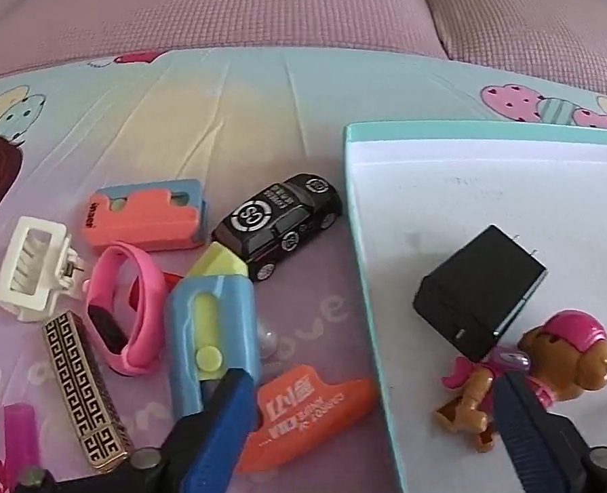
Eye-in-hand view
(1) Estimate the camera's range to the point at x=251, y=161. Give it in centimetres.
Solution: 25.1 centimetres
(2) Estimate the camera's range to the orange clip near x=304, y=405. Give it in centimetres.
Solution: 15.1 centimetres
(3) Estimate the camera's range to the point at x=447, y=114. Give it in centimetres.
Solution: 27.5 centimetres
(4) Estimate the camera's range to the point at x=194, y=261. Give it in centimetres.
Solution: 21.5 centimetres
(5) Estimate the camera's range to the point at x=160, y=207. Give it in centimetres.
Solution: 21.3 centimetres
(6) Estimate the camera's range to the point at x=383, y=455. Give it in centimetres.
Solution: 15.7 centimetres
